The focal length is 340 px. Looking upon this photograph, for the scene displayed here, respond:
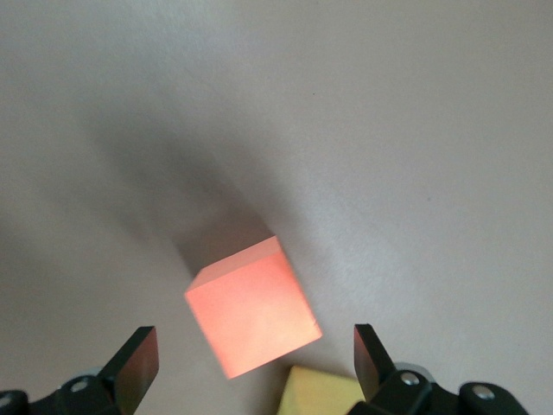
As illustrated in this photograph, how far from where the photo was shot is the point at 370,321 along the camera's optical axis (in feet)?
0.863

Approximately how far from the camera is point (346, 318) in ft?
0.860

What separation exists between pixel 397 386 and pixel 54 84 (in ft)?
0.926

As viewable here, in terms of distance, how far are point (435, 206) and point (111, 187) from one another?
0.807ft

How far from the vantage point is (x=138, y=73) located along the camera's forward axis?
24.2 centimetres

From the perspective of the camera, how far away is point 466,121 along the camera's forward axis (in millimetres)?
253

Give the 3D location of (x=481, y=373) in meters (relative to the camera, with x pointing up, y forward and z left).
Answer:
(-0.134, 0.269, -0.165)

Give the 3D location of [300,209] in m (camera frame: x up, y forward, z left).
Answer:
(-0.001, 0.254, -0.016)

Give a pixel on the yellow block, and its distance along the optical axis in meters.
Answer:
(322, 391), 0.241 meters

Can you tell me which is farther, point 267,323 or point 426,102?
point 426,102

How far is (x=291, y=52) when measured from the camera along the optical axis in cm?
24.5

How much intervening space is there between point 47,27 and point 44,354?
24.2cm

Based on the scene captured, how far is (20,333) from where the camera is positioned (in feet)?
0.827

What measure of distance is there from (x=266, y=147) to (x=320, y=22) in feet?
0.328

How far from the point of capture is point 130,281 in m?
0.253

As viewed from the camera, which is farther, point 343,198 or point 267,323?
point 343,198

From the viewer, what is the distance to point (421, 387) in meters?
0.099
